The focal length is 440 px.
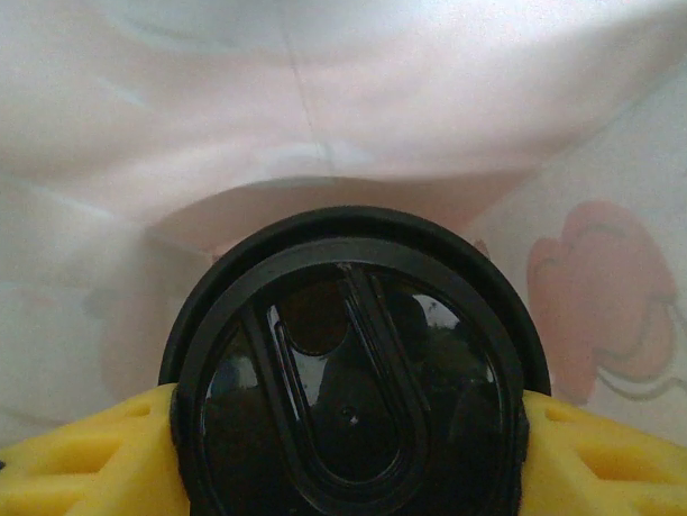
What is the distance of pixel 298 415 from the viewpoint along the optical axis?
0.083 metres

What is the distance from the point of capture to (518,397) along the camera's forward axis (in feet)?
0.270

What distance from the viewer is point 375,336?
0.085 metres

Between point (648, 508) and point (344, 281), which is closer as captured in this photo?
point (648, 508)

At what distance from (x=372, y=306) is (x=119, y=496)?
51 millimetres

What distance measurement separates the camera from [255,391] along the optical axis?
8.4cm

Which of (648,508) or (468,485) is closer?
(648,508)

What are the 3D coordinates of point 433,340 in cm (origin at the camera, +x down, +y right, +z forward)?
(1.6, 1.8, 8.6)

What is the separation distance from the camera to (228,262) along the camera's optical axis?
9.1 cm

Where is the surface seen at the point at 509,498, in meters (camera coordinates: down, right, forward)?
(0.045, 0.031, 0.081)

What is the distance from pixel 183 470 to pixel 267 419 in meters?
0.022

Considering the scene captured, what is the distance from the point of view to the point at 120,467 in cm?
6.4

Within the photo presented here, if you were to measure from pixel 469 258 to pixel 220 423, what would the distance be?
0.060 meters

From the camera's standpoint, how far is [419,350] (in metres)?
0.086

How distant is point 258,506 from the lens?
0.080 metres

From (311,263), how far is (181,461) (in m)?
0.048
